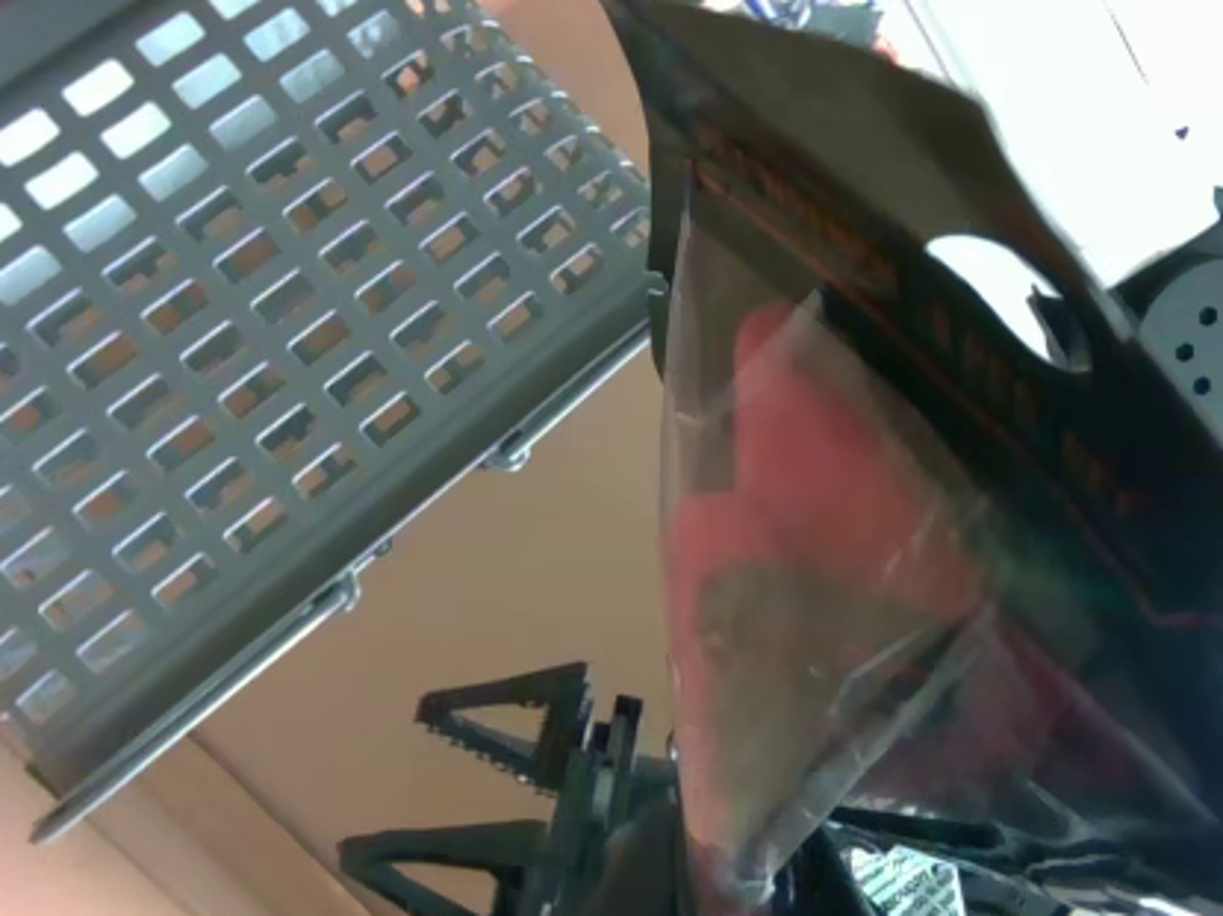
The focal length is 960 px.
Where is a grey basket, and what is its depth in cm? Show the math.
Pixel: (237, 284)
Opposite edges: (46, 66), (373, 549)
Apparent size = √((373 − 46)² + (549 − 66)²) = 583 px
Real size ≈ 24.0 cm
Distance = focal length × real size ÷ apparent size = 960 × 24.0 ÷ 583 = 39.5 cm
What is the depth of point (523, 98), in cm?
43.5
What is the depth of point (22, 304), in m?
0.384
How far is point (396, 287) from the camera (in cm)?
41.7
